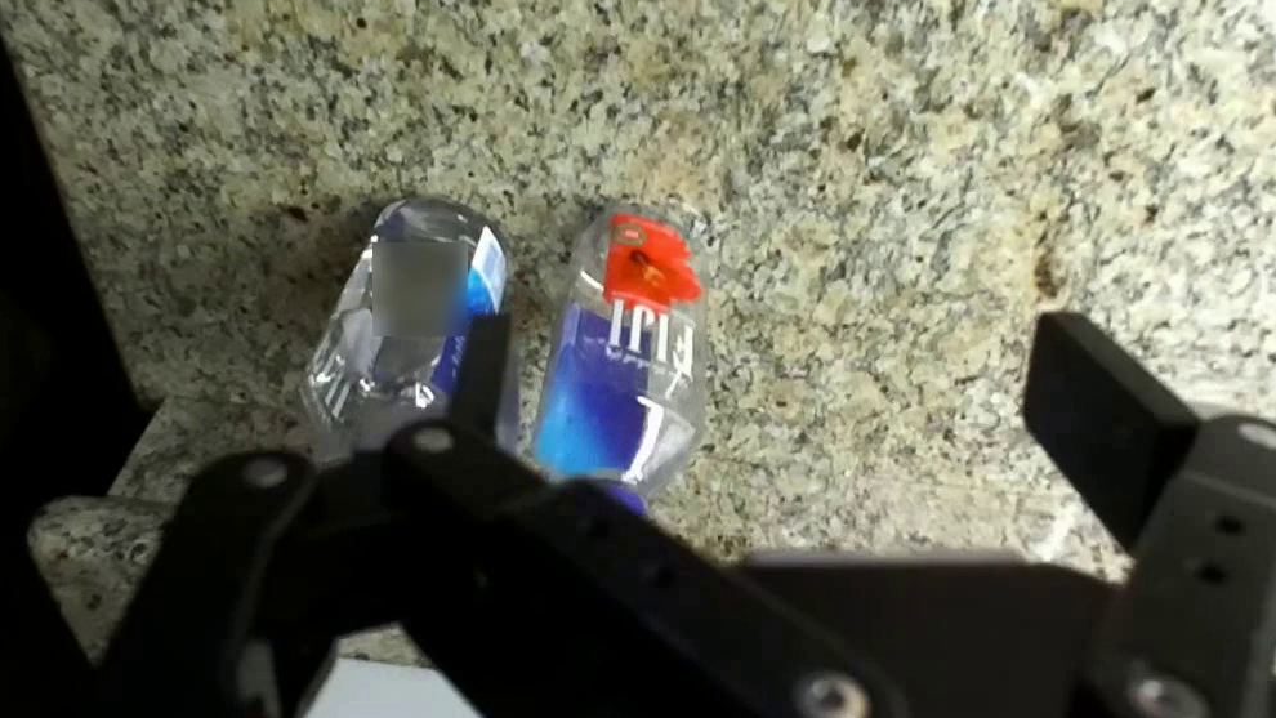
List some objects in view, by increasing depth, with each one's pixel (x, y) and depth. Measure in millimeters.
1. clear plastic water bottle: [366, 379]; 372 mm
2. clear plastic water bottle: [624, 406]; 381 mm

